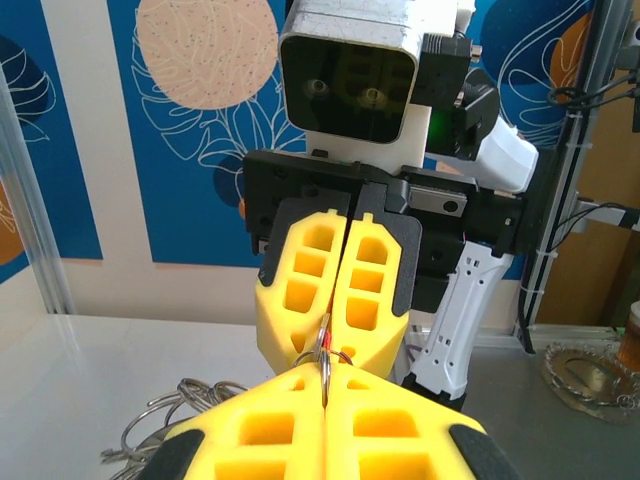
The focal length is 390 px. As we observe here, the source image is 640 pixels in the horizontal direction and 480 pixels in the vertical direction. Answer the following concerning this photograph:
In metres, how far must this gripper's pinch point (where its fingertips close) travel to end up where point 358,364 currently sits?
0.026

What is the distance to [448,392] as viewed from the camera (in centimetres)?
48.0

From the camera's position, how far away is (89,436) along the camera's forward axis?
600 mm

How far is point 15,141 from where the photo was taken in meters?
0.737

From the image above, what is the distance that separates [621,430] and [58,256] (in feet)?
3.656

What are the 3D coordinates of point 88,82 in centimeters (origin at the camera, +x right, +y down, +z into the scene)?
(-41.5, -28.0, 69.5)

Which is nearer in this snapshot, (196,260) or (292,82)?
(292,82)

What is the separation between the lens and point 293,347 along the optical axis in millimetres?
121

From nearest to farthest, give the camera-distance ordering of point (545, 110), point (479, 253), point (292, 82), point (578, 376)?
point (292, 82)
point (479, 253)
point (545, 110)
point (578, 376)

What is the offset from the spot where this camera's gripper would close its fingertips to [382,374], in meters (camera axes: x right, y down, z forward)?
(0.019, 0.010, 0.036)

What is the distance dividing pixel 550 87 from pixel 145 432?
856mm

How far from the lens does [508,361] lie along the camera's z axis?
76.1 cm

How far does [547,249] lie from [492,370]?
9.84 inches

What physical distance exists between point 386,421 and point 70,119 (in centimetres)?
85.1

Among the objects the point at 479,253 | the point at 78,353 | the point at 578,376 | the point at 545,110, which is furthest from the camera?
the point at 78,353

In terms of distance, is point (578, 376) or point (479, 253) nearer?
point (479, 253)

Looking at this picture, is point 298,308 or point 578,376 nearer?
point 298,308

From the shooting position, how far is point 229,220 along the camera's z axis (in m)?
0.790

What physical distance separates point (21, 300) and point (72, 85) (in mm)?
454

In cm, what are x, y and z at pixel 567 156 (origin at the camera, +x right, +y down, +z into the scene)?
(41.4, -13.9, 65.4)

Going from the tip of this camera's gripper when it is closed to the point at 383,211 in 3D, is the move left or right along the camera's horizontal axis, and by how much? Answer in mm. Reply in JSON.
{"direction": "right", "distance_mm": 22}

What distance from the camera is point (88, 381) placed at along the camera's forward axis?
700 millimetres

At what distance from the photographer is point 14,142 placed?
0.736m

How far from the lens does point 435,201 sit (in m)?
0.170

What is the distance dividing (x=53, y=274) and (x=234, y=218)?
1.441 feet

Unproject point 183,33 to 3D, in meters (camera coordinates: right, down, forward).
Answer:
(-0.229, -0.343, 0.650)

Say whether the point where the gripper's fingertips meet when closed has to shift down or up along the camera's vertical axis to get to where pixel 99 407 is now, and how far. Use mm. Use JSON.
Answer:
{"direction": "down", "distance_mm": 246}
